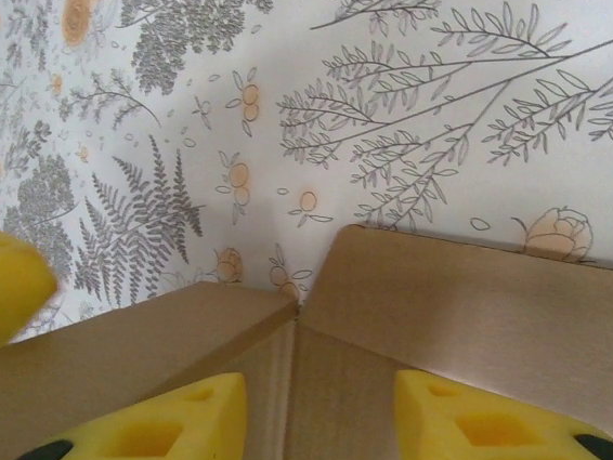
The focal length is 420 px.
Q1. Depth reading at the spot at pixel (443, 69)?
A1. 138 mm

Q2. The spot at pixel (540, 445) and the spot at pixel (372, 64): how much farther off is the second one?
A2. 94 mm

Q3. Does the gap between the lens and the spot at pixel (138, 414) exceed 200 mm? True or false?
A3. False

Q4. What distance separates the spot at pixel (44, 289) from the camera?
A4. 119 mm

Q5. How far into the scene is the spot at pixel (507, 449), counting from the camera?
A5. 59 mm

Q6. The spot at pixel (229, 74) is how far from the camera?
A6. 201 mm

